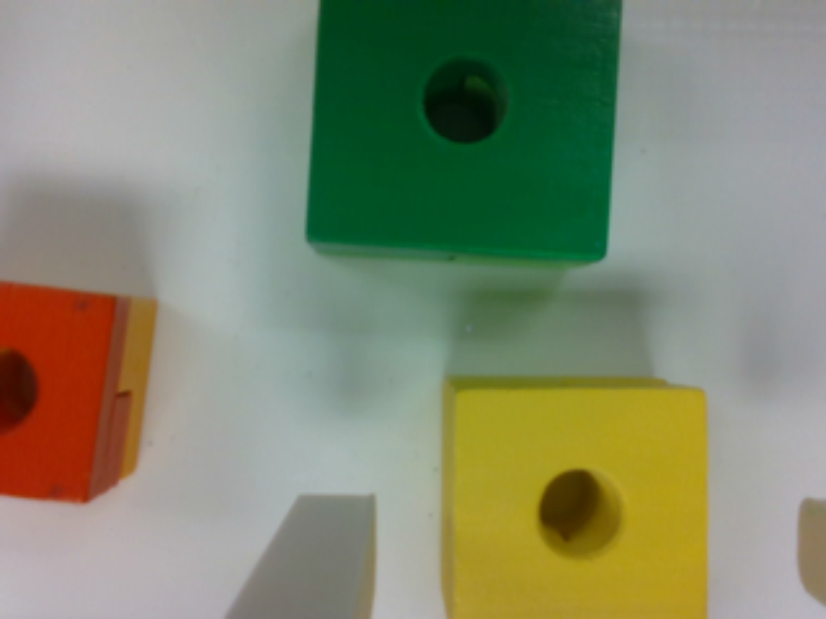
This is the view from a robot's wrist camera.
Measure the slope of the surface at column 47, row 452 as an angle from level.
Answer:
2°
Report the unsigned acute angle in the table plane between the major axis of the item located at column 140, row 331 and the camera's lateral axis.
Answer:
83°
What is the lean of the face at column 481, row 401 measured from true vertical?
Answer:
86°
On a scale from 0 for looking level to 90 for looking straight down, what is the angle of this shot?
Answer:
87°
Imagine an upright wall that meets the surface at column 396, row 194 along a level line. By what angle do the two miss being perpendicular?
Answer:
2°
